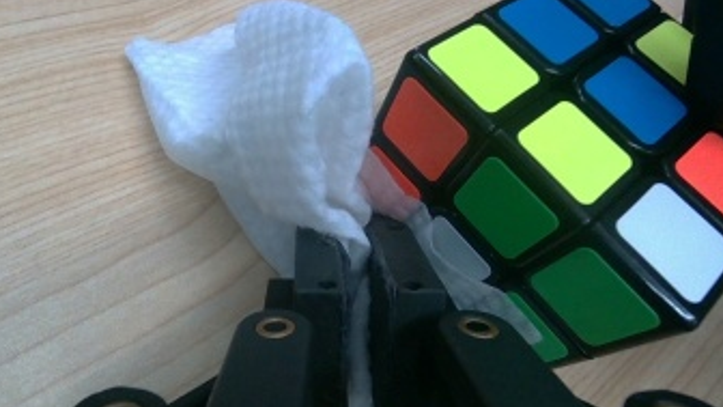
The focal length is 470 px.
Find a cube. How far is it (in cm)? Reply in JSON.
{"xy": [547, 162], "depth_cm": 6.8}
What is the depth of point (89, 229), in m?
0.111
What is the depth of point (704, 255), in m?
0.065
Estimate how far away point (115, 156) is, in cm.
12.0
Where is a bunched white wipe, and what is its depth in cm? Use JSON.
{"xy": [280, 121], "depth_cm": 7.0}
